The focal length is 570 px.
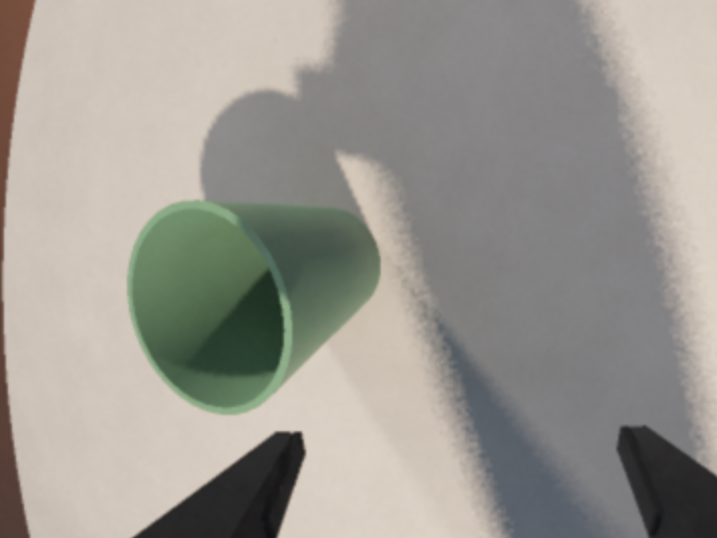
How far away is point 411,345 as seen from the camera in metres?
0.27

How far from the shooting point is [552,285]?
0.24 meters

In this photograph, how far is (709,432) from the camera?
8.54 inches

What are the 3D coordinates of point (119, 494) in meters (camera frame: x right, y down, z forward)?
(-0.202, 0.181, 0.415)

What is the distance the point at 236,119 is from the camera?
295mm

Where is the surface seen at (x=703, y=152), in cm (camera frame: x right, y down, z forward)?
(14.1, -5.0, 20.0)

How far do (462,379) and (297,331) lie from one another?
4.43 inches

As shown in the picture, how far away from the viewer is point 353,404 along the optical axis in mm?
295

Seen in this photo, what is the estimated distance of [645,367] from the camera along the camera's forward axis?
226 millimetres

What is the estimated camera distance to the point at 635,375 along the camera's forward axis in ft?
0.75

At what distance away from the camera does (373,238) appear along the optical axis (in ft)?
0.89
